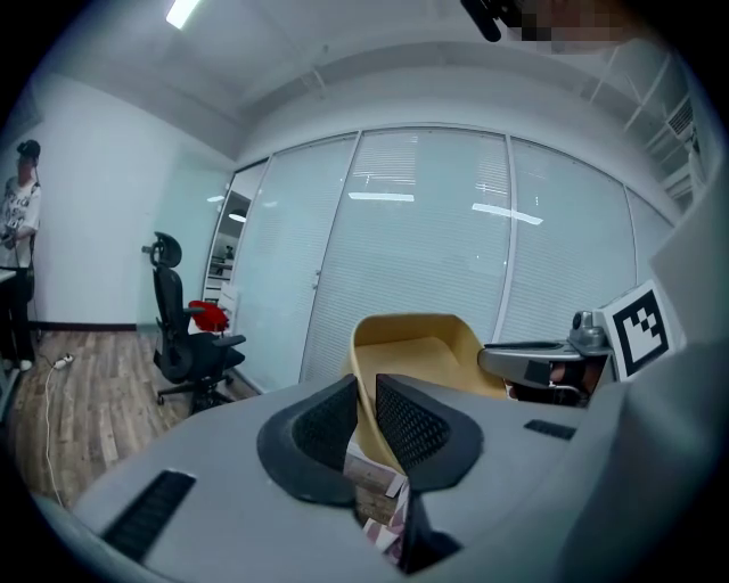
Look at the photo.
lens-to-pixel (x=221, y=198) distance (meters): 1.8
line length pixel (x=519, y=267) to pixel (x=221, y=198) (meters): 3.1
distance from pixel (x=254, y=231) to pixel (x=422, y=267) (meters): 1.5
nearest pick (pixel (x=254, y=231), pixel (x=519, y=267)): pixel (x=519, y=267)
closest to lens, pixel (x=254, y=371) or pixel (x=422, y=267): pixel (x=422, y=267)
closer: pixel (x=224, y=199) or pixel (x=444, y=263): pixel (x=444, y=263)
